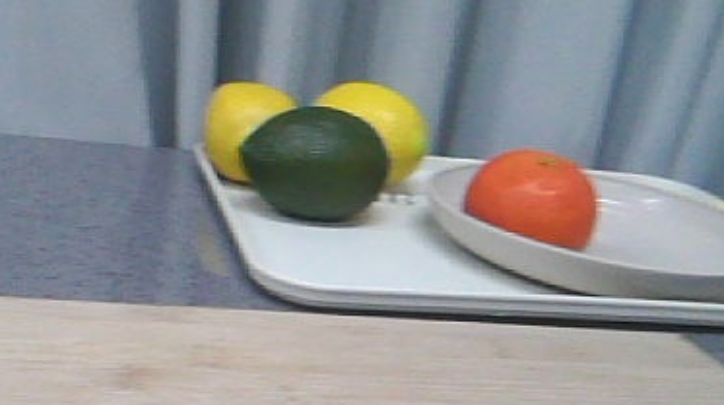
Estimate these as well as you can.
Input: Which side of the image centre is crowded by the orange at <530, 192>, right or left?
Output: right
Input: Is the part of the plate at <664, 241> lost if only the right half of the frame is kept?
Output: no
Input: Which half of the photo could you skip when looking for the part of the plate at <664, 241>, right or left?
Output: left
